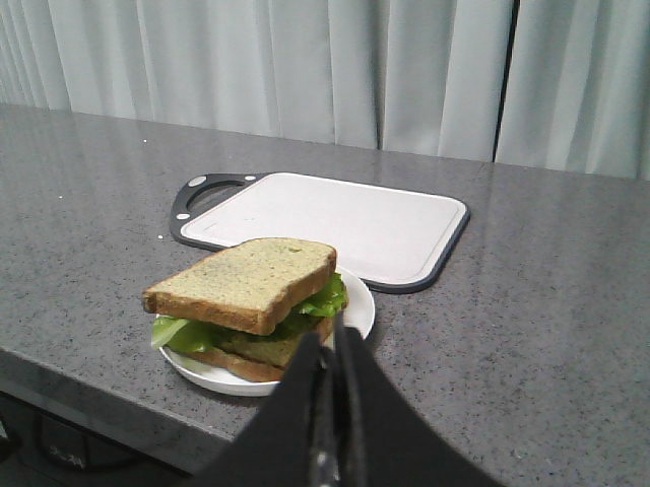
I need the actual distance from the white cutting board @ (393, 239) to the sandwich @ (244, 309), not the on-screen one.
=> 267 mm
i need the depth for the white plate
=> 433 mm
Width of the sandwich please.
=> 162 mm
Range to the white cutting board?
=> 564 mm
